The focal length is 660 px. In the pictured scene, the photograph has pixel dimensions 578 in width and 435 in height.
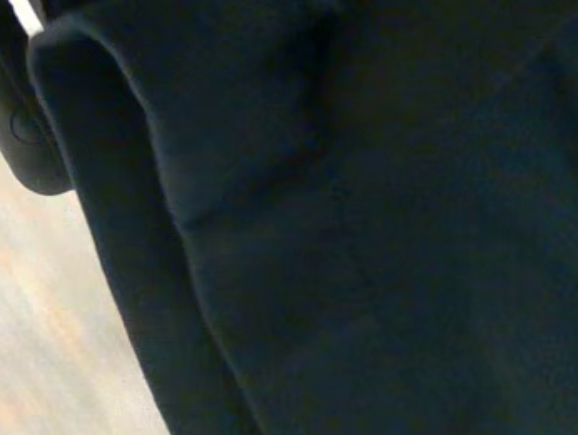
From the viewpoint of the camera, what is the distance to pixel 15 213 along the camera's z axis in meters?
0.642

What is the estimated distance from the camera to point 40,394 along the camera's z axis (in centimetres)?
62.5

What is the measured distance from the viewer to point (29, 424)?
0.619 metres

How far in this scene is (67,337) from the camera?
2.087 feet

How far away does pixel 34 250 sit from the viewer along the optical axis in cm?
64.1

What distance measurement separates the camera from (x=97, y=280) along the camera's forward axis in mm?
650
